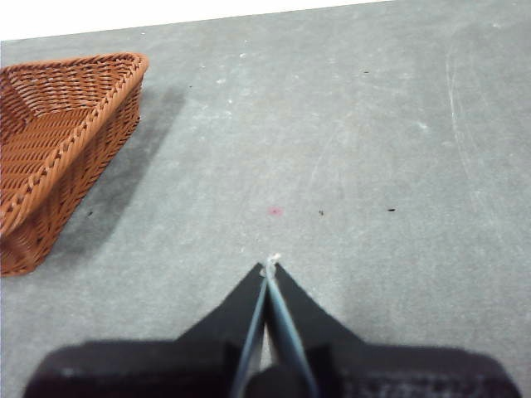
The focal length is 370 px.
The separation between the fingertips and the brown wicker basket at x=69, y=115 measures 414 mm.
